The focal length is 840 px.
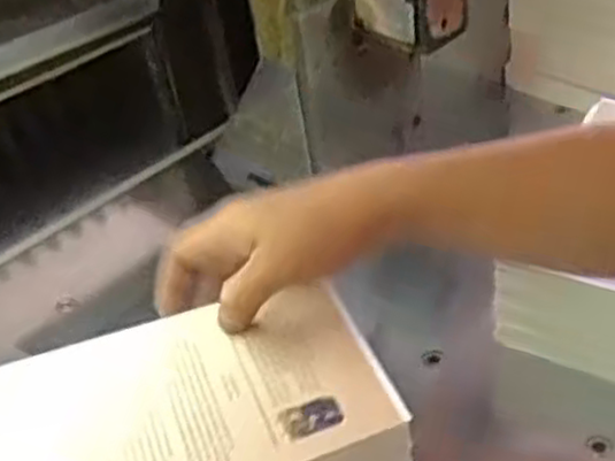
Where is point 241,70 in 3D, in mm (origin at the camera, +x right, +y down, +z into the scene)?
(-58, -150, 836)

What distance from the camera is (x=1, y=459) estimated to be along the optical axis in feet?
1.46

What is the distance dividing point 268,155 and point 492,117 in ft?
0.83

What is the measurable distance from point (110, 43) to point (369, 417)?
42.7cm

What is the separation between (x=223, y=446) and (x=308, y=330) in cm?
9.0

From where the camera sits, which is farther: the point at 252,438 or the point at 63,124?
the point at 63,124

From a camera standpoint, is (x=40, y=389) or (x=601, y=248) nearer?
(x=601, y=248)

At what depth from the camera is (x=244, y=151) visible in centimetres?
77.2

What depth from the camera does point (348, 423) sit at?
445 millimetres

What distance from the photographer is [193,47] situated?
79.9 cm

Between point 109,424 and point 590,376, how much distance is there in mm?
314

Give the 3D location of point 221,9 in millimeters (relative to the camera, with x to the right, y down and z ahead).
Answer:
(-71, -191, 775)

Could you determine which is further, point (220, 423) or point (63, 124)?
point (63, 124)

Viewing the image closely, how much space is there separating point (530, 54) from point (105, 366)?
0.55 m

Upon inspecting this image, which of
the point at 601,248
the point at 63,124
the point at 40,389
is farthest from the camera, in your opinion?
the point at 63,124

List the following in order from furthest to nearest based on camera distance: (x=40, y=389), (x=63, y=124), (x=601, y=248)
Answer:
(x=63, y=124) > (x=40, y=389) > (x=601, y=248)

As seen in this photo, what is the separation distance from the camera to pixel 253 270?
1.595ft

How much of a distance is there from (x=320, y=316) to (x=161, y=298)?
0.345 ft

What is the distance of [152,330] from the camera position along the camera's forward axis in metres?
0.52

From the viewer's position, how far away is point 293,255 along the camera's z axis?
0.48 meters

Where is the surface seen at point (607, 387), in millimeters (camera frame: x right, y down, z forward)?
(209, 110, 553)

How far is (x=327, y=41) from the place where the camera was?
2.142ft

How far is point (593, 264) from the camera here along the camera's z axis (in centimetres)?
44.2
